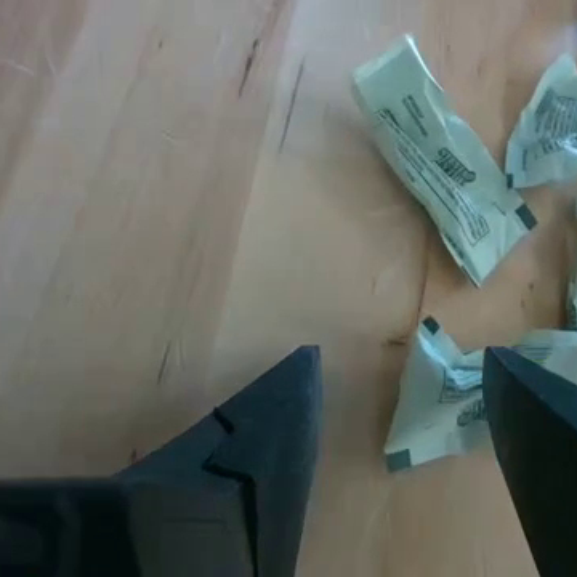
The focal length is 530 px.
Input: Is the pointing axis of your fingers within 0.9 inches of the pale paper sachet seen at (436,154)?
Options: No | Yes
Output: No
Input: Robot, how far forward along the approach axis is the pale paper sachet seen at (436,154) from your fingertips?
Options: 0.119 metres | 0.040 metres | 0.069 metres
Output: 0.040 metres
